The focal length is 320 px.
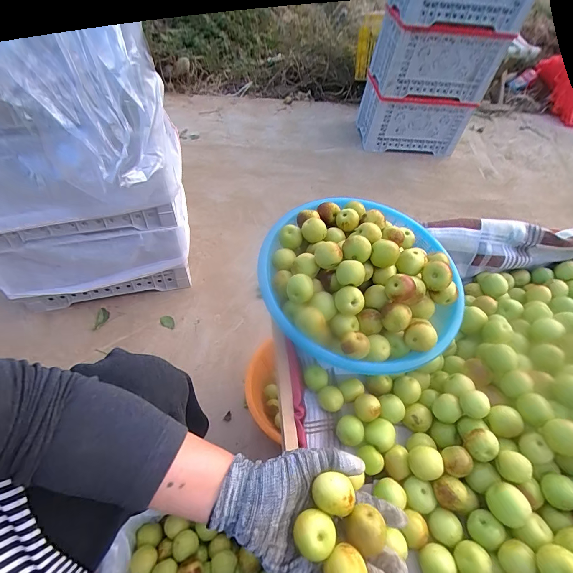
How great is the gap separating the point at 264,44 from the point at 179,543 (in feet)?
6.16

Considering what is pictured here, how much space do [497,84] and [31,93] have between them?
6.612 ft

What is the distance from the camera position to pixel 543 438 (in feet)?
1.13

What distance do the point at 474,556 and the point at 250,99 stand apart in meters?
1.53

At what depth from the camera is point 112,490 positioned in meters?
0.26

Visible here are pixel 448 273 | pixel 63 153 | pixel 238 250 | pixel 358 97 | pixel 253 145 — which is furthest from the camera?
pixel 358 97

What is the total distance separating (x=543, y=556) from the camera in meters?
0.29

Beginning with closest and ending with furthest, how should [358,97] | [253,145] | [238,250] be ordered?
[238,250] < [253,145] < [358,97]

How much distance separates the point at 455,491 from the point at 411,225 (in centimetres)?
34.8

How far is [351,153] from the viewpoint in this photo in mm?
1331

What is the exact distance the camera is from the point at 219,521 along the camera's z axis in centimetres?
27.0

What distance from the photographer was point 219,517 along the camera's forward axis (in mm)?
269

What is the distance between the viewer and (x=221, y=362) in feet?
2.58

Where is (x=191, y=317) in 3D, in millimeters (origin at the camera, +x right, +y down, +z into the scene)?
(-255, 84, 853)

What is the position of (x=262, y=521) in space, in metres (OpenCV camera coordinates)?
(-0.020, 0.194, 0.266)

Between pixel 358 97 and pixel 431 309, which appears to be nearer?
pixel 431 309

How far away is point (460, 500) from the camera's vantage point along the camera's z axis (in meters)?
0.34

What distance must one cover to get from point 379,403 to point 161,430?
24.9 centimetres

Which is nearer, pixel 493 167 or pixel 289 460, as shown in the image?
pixel 289 460

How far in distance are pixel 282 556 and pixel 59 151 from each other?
0.60 m

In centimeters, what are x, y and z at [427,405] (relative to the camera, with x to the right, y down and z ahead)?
(17.8, 15.0, 41.2)

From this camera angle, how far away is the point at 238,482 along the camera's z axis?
27.9cm
